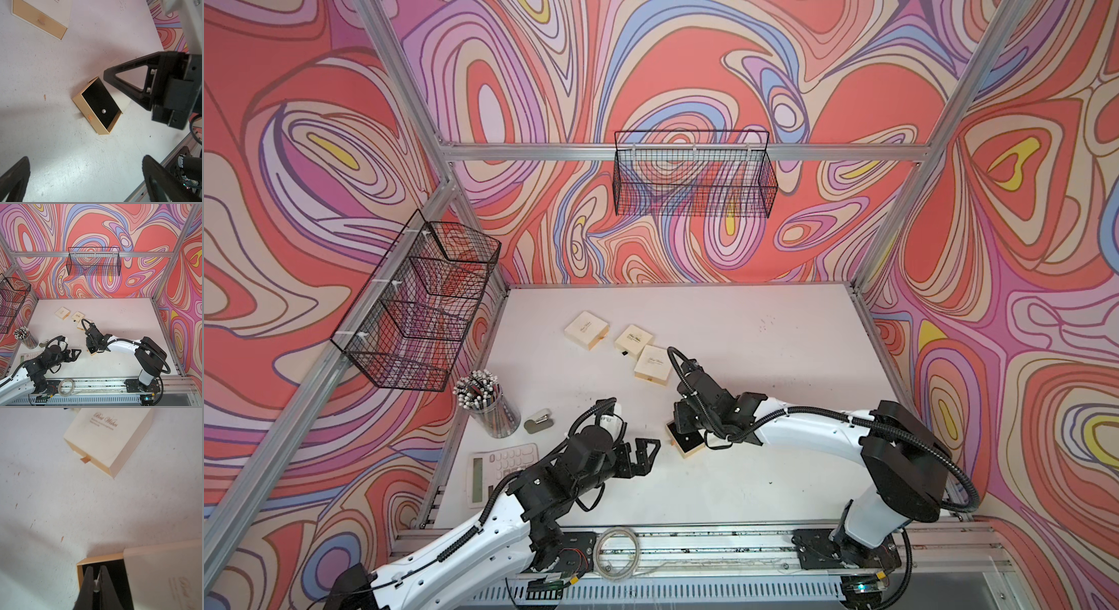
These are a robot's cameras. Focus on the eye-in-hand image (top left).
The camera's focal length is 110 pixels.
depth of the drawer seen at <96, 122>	0.206 m.
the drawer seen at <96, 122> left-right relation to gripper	Right.
